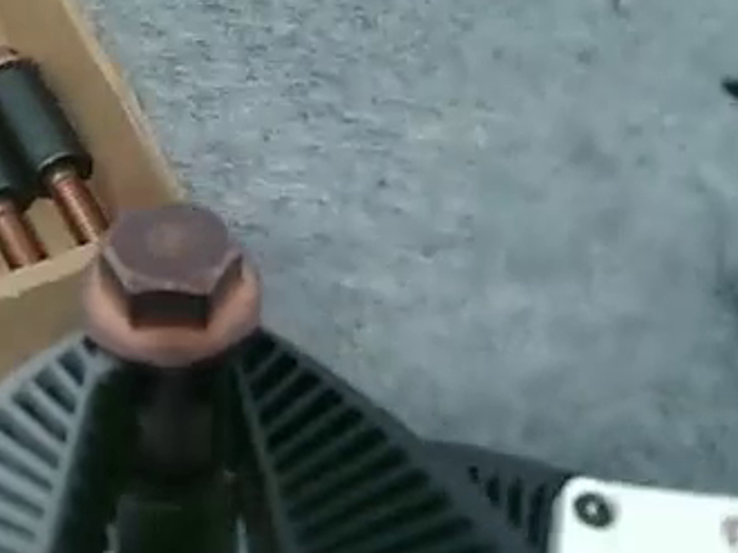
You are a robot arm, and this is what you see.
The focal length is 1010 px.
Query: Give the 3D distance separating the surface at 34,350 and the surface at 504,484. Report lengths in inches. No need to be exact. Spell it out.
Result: Five inches.
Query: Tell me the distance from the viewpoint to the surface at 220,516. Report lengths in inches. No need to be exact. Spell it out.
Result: Five inches.
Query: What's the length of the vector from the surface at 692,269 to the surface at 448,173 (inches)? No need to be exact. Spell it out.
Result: Three inches.
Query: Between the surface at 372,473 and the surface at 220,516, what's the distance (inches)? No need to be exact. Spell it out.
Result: Two inches.
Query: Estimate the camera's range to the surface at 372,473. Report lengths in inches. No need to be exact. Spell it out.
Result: Four inches.
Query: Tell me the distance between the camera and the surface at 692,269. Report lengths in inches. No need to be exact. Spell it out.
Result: Twelve inches.
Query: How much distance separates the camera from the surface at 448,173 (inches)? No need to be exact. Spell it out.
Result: Twelve inches.
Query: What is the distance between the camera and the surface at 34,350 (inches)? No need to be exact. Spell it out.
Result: Nine inches.
